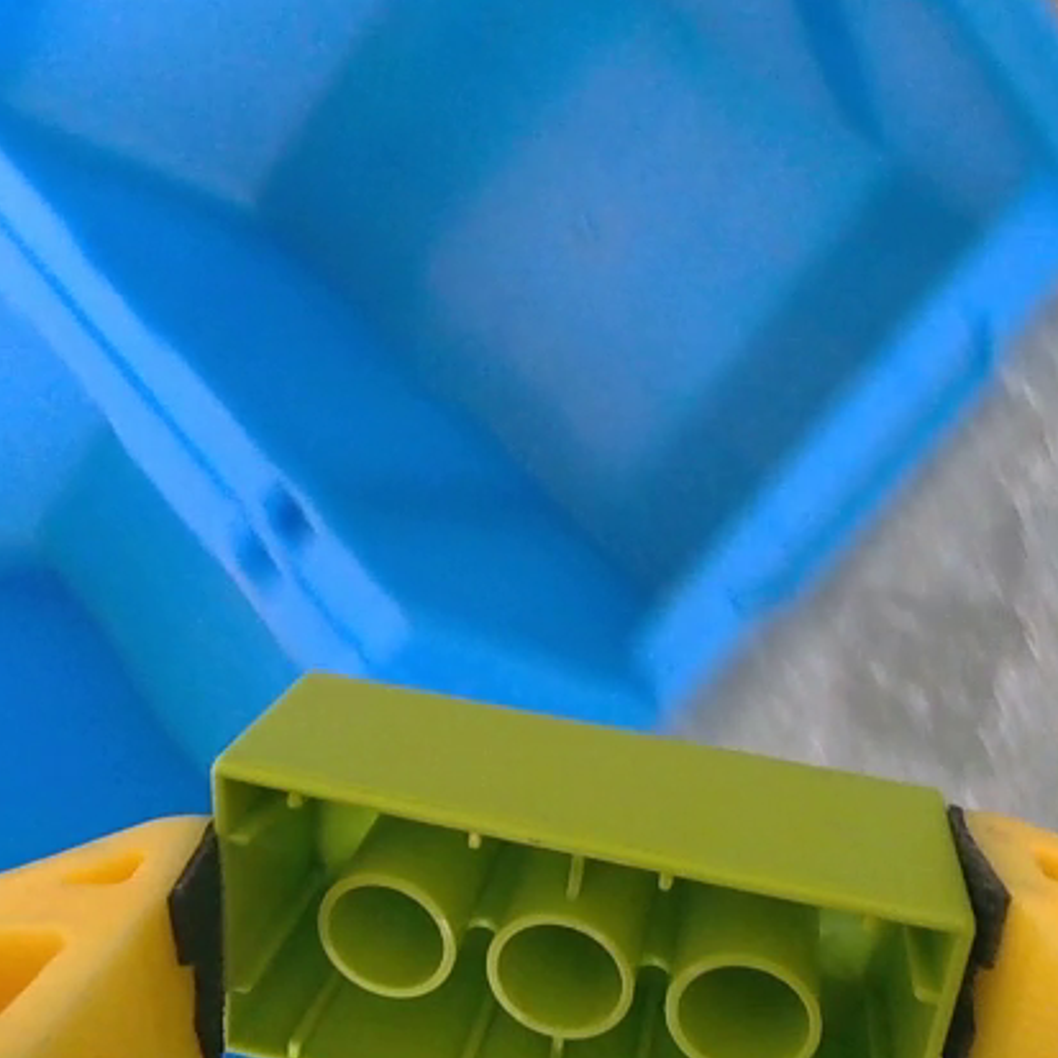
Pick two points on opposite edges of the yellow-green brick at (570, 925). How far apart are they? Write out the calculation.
Physical size ≈ 6.1 cm
Opposite edges: (221, 861), (959, 998)
Size in the image = √((959 − 221)² + (998 − 861)²) = 751 px
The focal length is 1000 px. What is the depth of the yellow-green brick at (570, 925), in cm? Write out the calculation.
Depth = focal length × physical size / size in the image = 1000 × 6.1 / 751 = 8.1 cm
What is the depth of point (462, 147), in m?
0.302
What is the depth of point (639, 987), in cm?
9.6
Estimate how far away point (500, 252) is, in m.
0.295
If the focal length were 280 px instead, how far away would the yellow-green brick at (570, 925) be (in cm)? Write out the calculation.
Depth = focal length × physical size / size in the image = 280 × 6.1 / 751 = 2.3 cm
